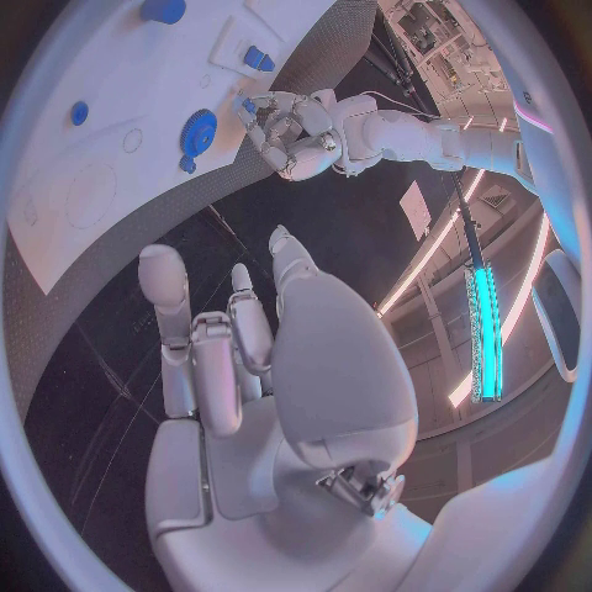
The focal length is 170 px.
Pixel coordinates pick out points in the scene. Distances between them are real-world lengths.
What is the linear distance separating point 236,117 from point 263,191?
2.213 ft

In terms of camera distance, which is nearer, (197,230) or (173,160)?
(173,160)

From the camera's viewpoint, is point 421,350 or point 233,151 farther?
point 421,350

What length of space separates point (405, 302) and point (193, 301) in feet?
9.358

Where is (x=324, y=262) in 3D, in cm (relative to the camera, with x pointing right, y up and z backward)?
(21.6, 16.5, -101.2)

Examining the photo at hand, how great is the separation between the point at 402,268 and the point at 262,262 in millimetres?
986

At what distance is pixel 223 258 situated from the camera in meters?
0.862

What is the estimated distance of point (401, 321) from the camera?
2348 millimetres

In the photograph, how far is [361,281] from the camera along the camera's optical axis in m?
1.057

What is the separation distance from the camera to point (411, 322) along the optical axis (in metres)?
2.181

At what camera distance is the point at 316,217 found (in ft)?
3.010

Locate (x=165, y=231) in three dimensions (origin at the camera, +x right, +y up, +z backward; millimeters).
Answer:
(-246, 102, -265)

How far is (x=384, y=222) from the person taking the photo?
925 millimetres

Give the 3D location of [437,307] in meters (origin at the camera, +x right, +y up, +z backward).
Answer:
(1.975, -0.134, -1.713)

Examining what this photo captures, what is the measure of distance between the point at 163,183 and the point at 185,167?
3.9cm

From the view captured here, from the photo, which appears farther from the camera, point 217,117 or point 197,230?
point 197,230

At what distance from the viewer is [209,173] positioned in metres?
0.279

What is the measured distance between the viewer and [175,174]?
0.641ft

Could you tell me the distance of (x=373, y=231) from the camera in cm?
94.4

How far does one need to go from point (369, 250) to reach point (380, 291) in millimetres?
269

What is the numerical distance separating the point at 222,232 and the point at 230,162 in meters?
0.634

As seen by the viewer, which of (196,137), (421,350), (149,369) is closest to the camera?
(196,137)

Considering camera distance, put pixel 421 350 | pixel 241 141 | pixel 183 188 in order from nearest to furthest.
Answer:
pixel 183 188 < pixel 241 141 < pixel 421 350
